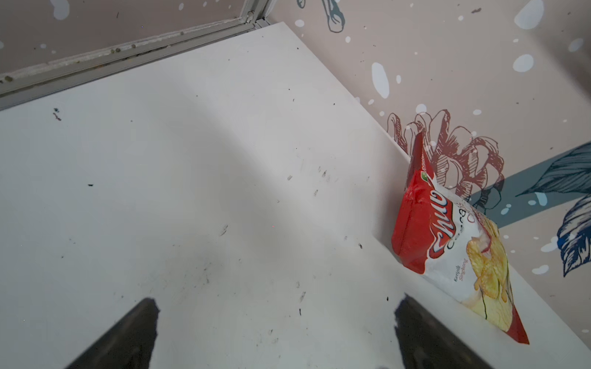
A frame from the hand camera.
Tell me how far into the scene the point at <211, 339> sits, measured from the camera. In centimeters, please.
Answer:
19.5
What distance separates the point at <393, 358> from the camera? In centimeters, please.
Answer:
28.4
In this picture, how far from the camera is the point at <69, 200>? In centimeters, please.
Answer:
17.6
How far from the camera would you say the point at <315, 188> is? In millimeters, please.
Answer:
325
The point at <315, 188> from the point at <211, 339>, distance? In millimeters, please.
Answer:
191
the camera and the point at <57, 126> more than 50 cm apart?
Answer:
no
